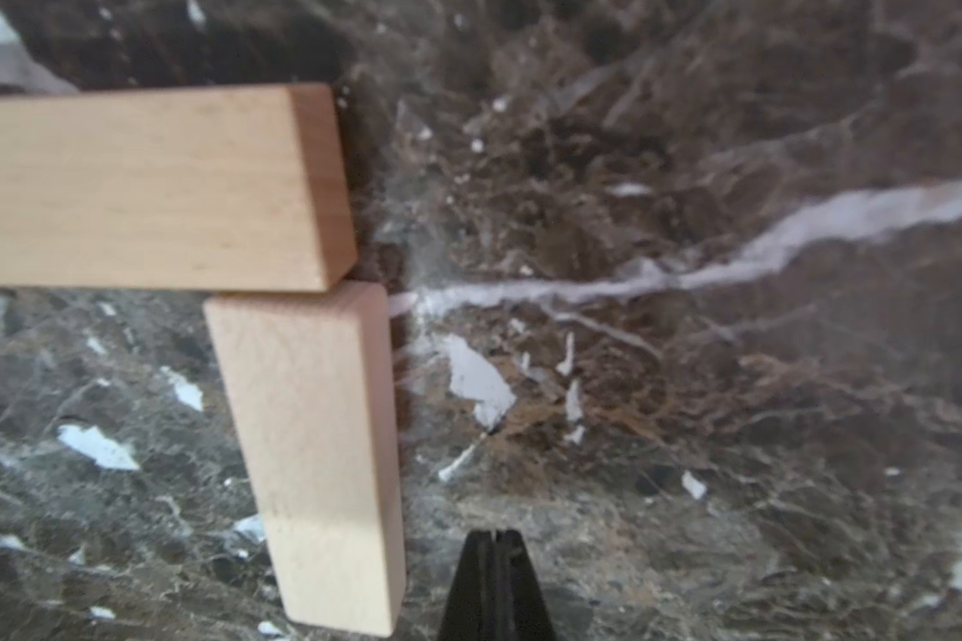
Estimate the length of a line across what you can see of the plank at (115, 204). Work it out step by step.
Real size ≈ 3.1 cm
Endpoints: (115, 92), (115, 286)
Size in the image = 286 - 92 = 194 px
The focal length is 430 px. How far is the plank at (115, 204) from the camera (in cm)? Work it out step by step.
Distance = focal length · real size / size in the image = 430 · 3.1 / 194 = 6.9 cm
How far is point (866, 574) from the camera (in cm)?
10.5
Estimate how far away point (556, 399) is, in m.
0.09
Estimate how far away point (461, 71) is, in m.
0.07
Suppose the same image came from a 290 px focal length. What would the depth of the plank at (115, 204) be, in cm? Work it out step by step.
Distance = focal length · real size / size in the image = 290 · 3.1 / 194 = 4.6 cm
